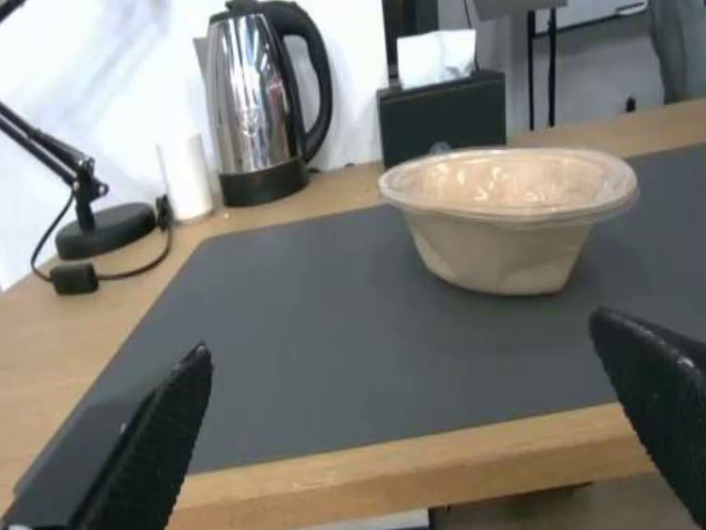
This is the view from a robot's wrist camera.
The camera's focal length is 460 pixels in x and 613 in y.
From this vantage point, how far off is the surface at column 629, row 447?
about 21 centimetres

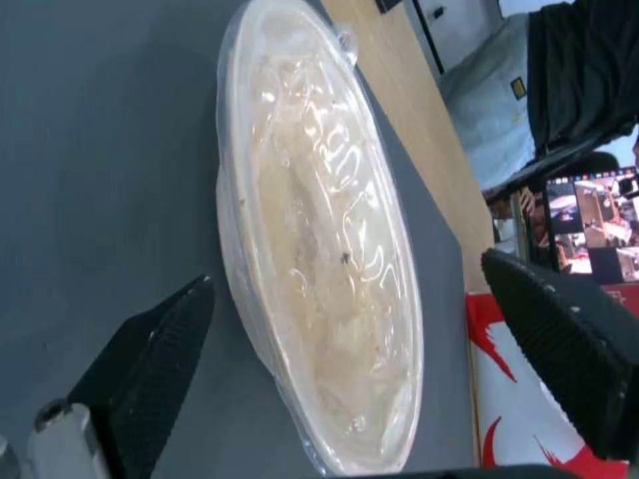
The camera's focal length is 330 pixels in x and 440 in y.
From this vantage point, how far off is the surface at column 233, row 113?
about 13 centimetres

